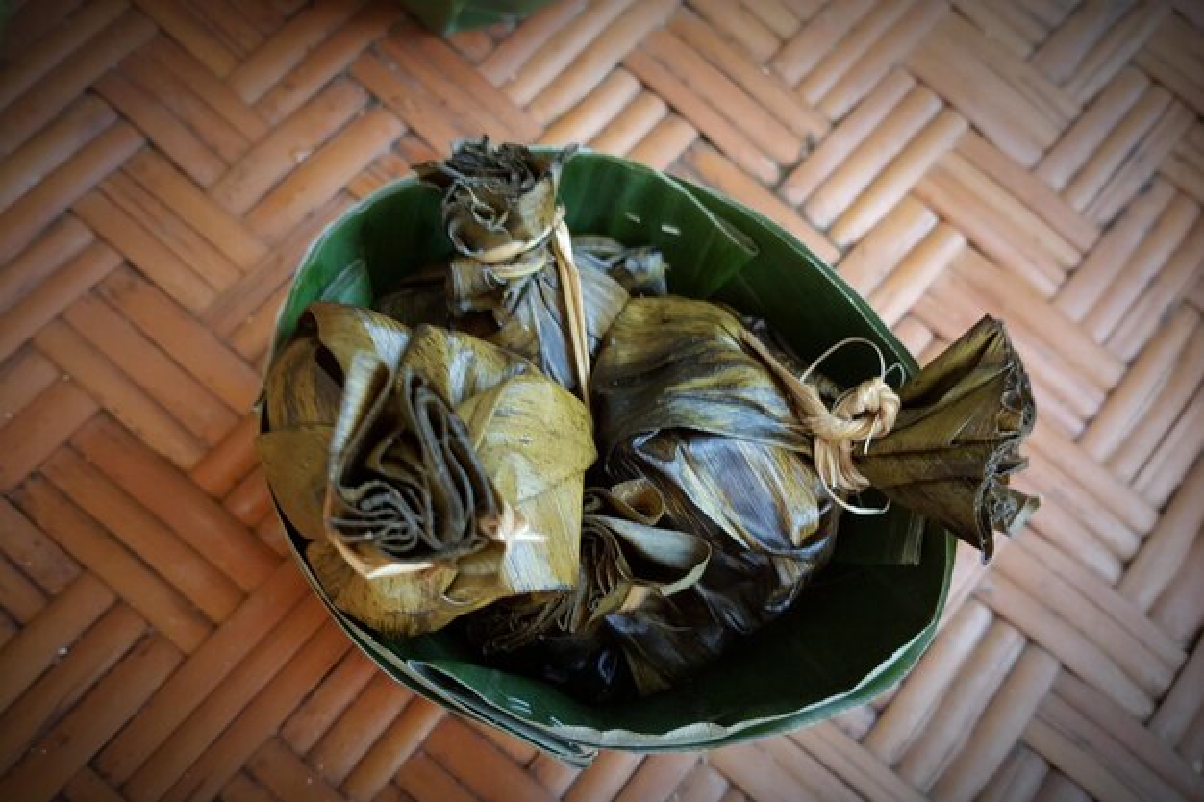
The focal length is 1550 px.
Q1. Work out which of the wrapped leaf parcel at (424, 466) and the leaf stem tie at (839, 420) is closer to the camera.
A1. wrapped leaf parcel

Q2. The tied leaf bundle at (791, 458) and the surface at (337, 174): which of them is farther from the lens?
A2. surface at (337, 174)

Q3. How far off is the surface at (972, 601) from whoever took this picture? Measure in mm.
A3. 483

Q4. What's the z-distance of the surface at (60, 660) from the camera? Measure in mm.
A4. 436

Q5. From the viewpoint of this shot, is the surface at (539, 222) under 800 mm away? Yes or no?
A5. yes

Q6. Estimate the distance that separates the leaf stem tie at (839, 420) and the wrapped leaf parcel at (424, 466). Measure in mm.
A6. 114

